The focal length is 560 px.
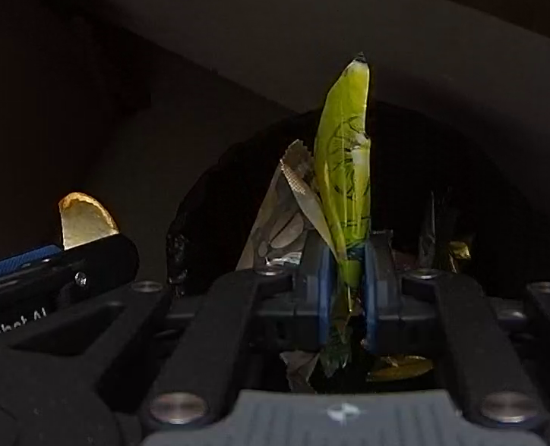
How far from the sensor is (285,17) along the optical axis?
427 mm

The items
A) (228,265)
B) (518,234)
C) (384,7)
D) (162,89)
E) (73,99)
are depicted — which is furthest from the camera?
(162,89)

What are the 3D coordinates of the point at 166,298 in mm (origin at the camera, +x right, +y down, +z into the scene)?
(-19, 14, 98)

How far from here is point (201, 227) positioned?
1.534 ft

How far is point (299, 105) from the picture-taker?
2.477 feet

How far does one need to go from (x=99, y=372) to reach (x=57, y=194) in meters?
0.95

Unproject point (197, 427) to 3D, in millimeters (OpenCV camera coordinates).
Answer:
(-9, 24, 63)

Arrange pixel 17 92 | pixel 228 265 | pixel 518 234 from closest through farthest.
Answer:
pixel 518 234
pixel 228 265
pixel 17 92

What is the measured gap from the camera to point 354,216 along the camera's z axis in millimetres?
141

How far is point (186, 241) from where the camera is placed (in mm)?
456

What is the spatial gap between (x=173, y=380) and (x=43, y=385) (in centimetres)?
1.7

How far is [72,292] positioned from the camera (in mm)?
165

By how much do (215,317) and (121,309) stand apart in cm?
1.7

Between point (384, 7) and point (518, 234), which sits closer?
point (384, 7)

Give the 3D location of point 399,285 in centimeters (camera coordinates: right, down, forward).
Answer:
(2.3, 1.2, 10.6)

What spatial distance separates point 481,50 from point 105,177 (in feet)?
2.76

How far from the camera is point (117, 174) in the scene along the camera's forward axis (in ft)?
3.29

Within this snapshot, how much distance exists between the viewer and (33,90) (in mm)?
802

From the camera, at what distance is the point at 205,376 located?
0.07 meters

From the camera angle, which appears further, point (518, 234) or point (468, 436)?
point (518, 234)

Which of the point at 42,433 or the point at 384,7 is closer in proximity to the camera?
the point at 42,433

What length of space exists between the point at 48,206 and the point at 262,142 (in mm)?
631

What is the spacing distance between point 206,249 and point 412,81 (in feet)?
0.71
